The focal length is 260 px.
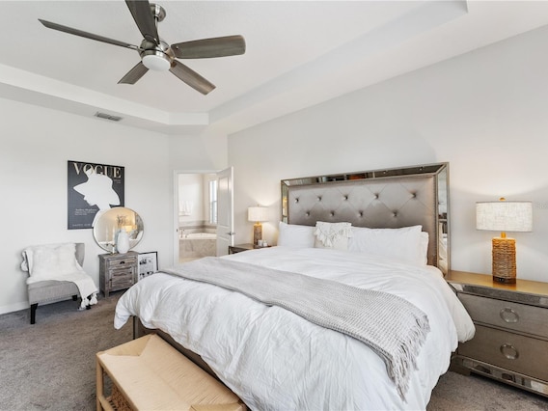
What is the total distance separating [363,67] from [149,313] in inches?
115

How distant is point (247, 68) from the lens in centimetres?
304

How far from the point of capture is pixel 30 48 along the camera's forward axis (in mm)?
2530

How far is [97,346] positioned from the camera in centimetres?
239

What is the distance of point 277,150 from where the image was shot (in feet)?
13.6

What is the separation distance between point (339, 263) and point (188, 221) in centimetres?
667

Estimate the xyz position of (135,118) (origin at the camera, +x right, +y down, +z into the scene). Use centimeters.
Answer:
(-214, -134, 396)

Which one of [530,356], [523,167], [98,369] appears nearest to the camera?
[98,369]

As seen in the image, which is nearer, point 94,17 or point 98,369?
point 98,369

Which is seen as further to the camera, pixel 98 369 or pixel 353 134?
pixel 353 134

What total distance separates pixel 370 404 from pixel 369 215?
231cm

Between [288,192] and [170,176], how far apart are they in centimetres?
239

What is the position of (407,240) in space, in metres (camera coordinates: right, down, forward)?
(1.22, 0.32, 2.49)

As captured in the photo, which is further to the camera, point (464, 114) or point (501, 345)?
point (464, 114)

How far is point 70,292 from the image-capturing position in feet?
10.1

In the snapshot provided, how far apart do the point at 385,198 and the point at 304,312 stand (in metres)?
2.08

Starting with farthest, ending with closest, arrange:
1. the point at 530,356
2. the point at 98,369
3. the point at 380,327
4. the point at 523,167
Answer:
1. the point at 523,167
2. the point at 530,356
3. the point at 98,369
4. the point at 380,327

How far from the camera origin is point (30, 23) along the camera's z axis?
2.21m

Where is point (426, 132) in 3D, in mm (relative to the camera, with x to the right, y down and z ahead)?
(1548, -741, 2768)

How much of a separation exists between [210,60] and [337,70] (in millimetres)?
1355

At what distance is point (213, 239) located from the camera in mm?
7141

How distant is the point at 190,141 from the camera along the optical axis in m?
4.84

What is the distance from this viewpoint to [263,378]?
3.54 ft
